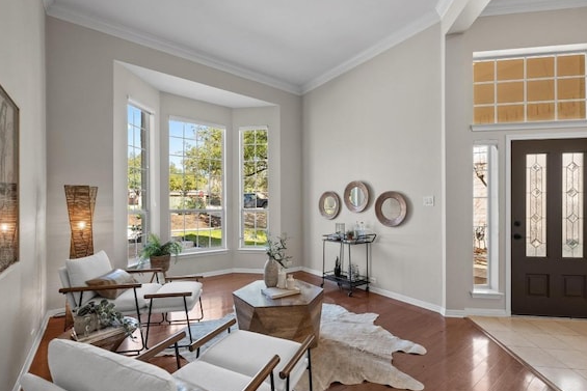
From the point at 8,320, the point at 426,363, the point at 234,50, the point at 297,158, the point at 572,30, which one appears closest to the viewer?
the point at 8,320

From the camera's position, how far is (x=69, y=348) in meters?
1.13

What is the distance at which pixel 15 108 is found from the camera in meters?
2.24

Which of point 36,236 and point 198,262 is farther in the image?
point 198,262

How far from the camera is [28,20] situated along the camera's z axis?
2.77 m

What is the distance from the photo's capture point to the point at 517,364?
2616 mm

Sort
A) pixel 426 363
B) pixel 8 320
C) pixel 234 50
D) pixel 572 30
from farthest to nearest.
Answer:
pixel 234 50, pixel 572 30, pixel 426 363, pixel 8 320

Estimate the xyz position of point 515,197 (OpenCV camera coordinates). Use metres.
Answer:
(2.62, 0.03, 3.82)

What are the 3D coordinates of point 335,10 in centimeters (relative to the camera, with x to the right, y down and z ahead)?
(50, -224, 396)

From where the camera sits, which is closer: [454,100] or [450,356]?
[450,356]

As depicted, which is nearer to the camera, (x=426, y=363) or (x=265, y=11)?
(x=426, y=363)

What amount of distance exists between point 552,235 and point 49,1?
6.31 m

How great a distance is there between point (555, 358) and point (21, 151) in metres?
4.65

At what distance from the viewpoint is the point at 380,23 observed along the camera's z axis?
421 centimetres

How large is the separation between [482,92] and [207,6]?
349 cm

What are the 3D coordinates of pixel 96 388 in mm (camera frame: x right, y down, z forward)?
(-656, 643, 1042)

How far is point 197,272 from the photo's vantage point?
5.60 meters

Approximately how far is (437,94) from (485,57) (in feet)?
2.42

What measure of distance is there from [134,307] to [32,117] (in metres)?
1.97

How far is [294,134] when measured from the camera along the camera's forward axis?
6.26 metres

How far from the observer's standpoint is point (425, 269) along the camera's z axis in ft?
13.4

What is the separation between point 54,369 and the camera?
114cm

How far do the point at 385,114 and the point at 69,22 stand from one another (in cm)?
419
